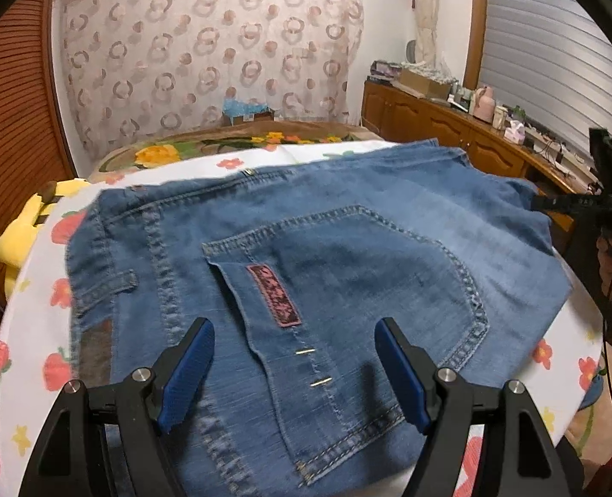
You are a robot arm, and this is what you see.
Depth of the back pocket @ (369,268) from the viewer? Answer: approx. 168 mm
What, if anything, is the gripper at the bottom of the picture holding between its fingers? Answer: The gripper at the bottom is not grasping anything between its fingers.
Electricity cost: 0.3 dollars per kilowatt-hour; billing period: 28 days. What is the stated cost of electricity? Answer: The stated cost of electricity is 0.3 dollars per kilowatt-hour.
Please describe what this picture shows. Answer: A blue denim item with a stitched pocket lies on a white surface with a fruit and flower print, in a room with wooden furniture, while a black gripper with blue pads is visible in the foreground.
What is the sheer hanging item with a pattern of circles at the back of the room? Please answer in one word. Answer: Curtain
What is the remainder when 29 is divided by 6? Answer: The remainder is 5.
